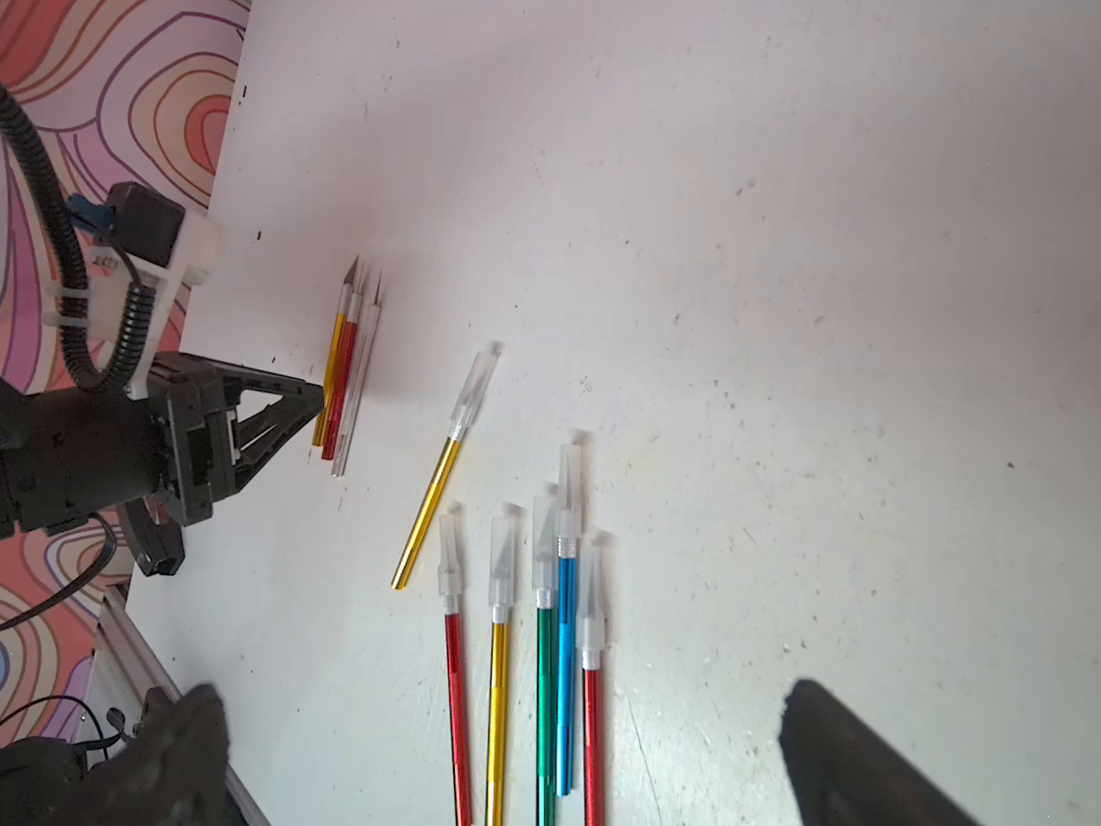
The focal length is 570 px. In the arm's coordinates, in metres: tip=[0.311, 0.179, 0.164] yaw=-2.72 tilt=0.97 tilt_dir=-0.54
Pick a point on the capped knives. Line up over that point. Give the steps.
Capped knives: pixel (544, 717)
Spot straight below the gripper: (783, 636)
Error right in the image ≈ -0.108 m
Error up in the image ≈ -0.039 m
Image right, in the arm's axes = (cos(yaw), sin(yaw)) = (cos(-2.72), sin(-2.72)) = (-0.912, -0.409)
Image up, in the arm's axes = (-sin(yaw), cos(yaw)) = (0.409, -0.912)
Move = error right × image right + error up × image up = -0.108 × (-0.912, -0.409) + (-0.039) × (0.409, -0.912) = (0.083, 0.080) m
Goal = tip + move = (0.311, 0.179) + (0.083, 0.080) = (0.394, 0.259) m
Length of the move = √(0.083² + 0.080²) = 0.115 m
Already lined up (within 0.02 m)? 0.115 ≥ 0.02, so no
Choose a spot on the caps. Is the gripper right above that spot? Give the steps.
Caps: pixel (474, 390)
Spot straight below the gripper: (783, 636)
Error right in the image ≈ -0.155 m
Error up in the image ≈ 0.113 m
Image right, in the arm's axes = (cos(yaw), sin(yaw)) = (cos(-2.72), sin(-2.72)) = (-0.912, -0.409)
Image up, in the arm's axes = (-sin(yaw), cos(yaw)) = (0.409, -0.912)
Move = error right × image right + error up × image up = -0.155 × (-0.912, -0.409) + 0.113 × (0.409, -0.912) = (0.188, -0.040) m
Goal = tip + move = (0.311, 0.179) + (0.188, -0.040) = (0.499, 0.139) m
Length of the move = √(0.188² + (-0.040)²) = 0.192 m
Lined up (within 0.02 m)? 0.192 ≥ 0.02, so no
